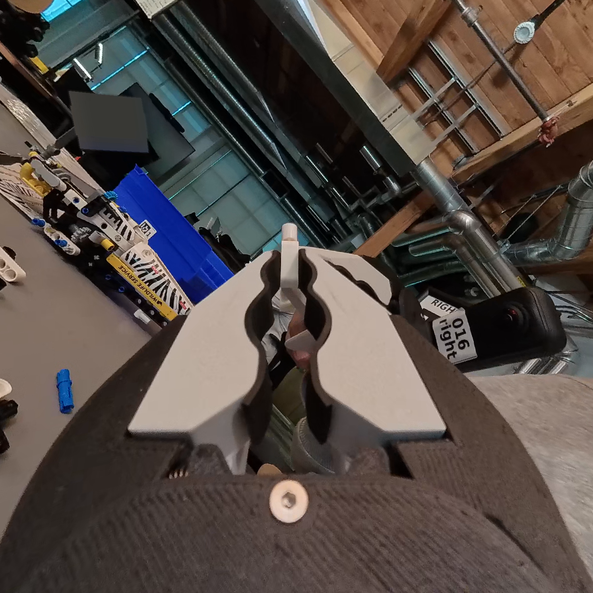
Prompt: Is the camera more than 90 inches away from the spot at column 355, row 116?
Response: yes

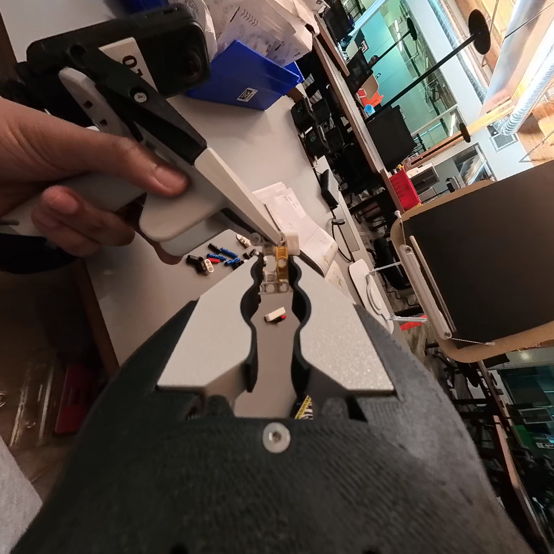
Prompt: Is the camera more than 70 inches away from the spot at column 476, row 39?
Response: yes

